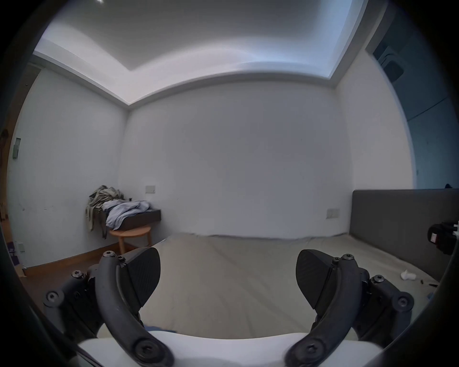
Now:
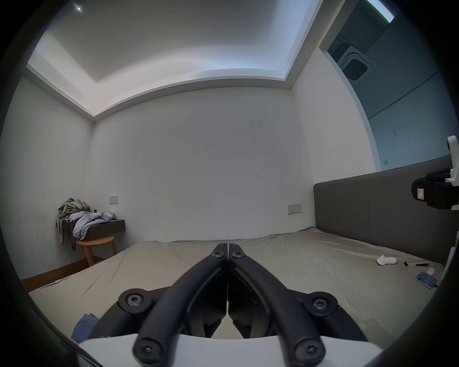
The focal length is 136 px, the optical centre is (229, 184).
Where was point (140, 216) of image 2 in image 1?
[178, 207]
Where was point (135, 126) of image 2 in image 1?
[175, 117]
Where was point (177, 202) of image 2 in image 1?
[219, 197]
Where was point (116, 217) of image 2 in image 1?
[152, 206]
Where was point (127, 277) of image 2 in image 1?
[168, 273]
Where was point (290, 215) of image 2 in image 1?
[327, 219]
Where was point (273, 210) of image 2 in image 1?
[312, 212]
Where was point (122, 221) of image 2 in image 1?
[159, 210]
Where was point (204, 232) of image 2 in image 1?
[243, 228]
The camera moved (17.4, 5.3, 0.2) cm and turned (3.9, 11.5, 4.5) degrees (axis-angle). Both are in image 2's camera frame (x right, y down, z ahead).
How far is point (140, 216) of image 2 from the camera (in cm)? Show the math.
Same point in image 1: (178, 207)
Lens distortion: too large to triangulate
Depth by eye ~ 131.9 cm
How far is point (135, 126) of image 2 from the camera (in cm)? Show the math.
Same point in image 1: (175, 117)
Lens distortion: too large to triangulate
Depth by eye ~ 142.0 cm
